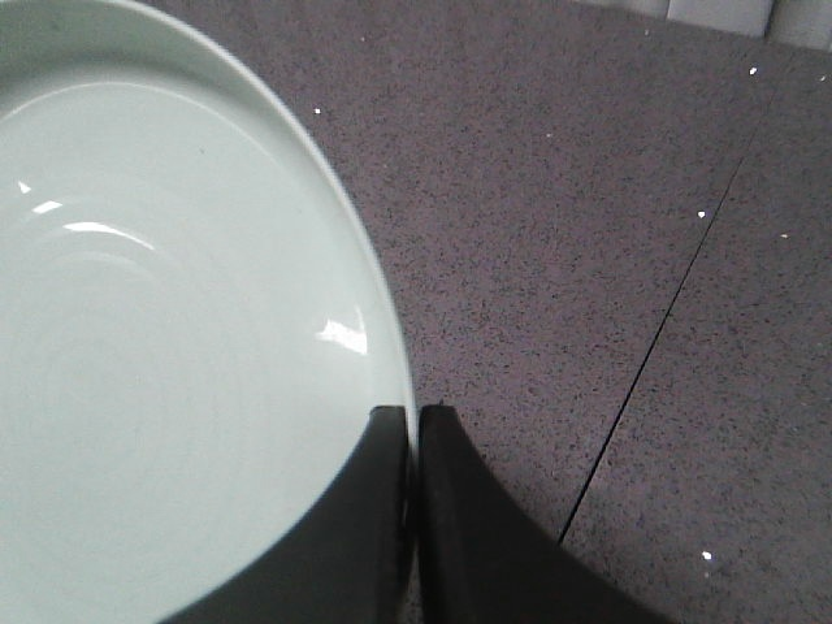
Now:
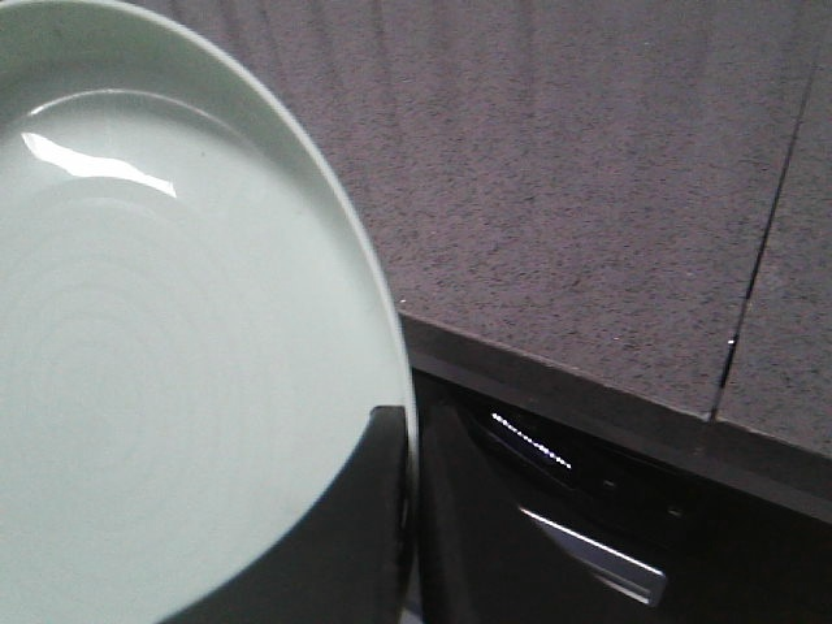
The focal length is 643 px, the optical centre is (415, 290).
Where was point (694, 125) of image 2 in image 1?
[559, 283]
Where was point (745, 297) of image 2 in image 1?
hidden
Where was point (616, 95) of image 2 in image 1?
[489, 223]
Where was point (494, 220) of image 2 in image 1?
hidden
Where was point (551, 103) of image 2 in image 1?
[418, 227]
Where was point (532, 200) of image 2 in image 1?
hidden
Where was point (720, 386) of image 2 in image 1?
out of view
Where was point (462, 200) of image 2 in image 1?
hidden
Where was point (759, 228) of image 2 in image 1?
[587, 458]
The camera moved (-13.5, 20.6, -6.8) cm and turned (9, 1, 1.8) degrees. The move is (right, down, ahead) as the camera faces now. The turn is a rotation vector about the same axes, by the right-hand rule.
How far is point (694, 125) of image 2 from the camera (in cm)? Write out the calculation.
Match in image 1: (559, 283)
Lens distortion: small
Without the rotation = (559, 283) rotated by (-9, -1, -1.8) degrees = (550, 380)
Shift in y = 380 − 125 = 255 px
Pixels from centre = 380 − 290 = 90 px
Depth = (focal length × move down − pixels from centre × move ahead) ÷ shift = (643 × 20.6 − 90 × (-6.8)) ÷ 255 = (13245.8 − (-612)) ÷ 255 = 13857.8 ÷ 255 = 54.3 cm
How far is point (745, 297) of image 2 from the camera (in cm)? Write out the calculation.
Match in image 1: hidden, so can't triangulate
Estimated depth ≈ 41.0 cm
